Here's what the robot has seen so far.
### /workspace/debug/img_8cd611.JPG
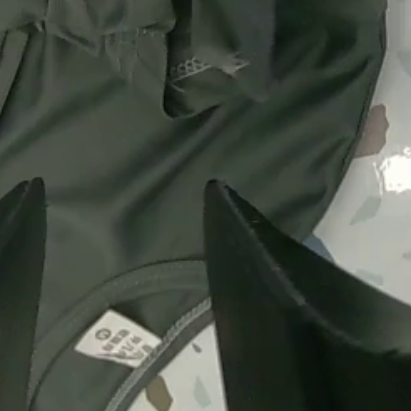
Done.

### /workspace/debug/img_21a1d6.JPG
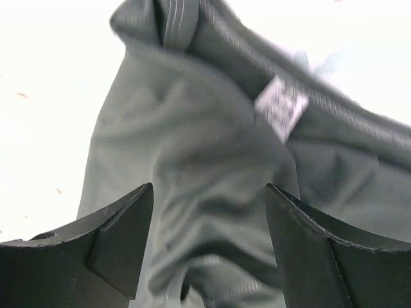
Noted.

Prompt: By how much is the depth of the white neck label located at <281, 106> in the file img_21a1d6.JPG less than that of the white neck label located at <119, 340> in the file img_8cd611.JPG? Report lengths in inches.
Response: 6.7 inches.

